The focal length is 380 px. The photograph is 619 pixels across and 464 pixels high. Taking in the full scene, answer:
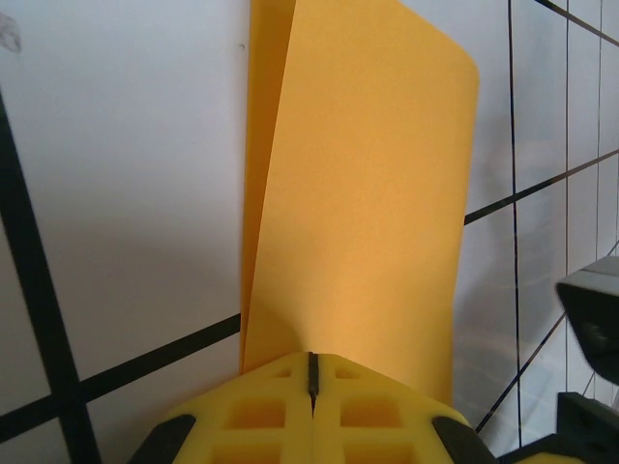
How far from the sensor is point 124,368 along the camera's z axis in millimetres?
67

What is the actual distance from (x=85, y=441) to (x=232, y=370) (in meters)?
0.029

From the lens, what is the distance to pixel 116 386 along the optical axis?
6.6 centimetres

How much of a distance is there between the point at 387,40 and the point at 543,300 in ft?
0.656

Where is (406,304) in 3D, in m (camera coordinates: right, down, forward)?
(0.033, 0.023, 0.127)

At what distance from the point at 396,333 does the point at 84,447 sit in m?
0.089

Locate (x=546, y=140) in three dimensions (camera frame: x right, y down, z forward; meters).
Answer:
(0.142, -0.055, 0.224)

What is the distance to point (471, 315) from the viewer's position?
0.164 meters

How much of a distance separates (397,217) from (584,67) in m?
0.259

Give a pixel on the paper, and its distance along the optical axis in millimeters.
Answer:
[368,192], 110 millimeters

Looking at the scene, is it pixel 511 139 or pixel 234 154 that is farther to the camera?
pixel 511 139

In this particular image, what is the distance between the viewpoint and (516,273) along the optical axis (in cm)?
20.0

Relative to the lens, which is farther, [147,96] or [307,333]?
[307,333]

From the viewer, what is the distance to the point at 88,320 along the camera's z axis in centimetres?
6.3

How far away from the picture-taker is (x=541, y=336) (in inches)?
9.38

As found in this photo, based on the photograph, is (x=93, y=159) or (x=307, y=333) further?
(x=307, y=333)

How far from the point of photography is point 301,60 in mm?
91

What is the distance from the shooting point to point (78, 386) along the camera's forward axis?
6.2cm
